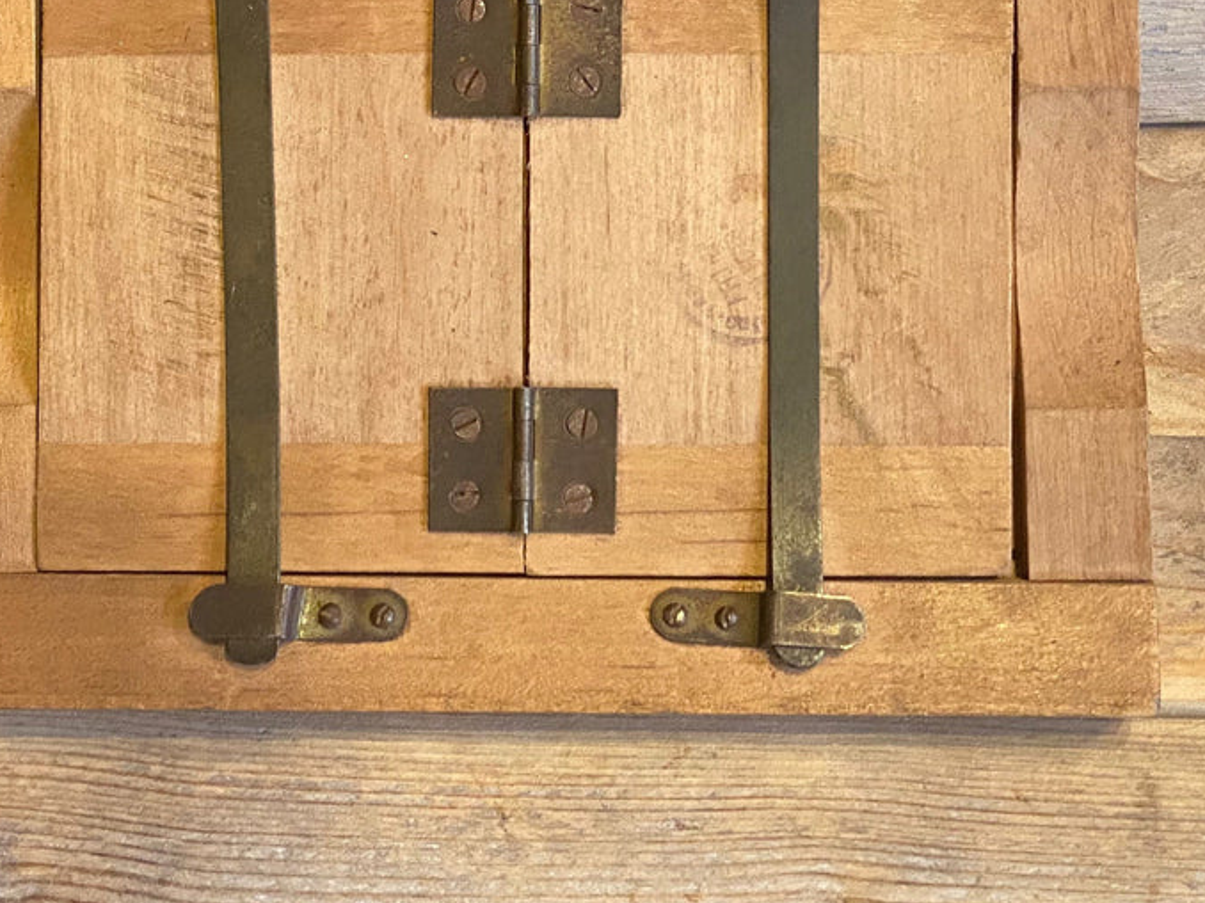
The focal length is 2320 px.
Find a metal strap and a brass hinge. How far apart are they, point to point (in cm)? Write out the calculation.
Metal strap: at (786, 317), depth ≈ 38.1 cm
Brass hinge: at (523, 459), depth ≈ 38.1 cm
Offset across the image ≈ 4.9 cm
Depth offset = 38.1 − 38.1 = 0.0 cm
Straight-line distance = √(offset across the image² + depth offset²) = √(4.9² + 0.0²) = 4.9 cm
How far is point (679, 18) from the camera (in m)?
0.38
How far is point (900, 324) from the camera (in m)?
0.38
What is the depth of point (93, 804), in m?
0.41
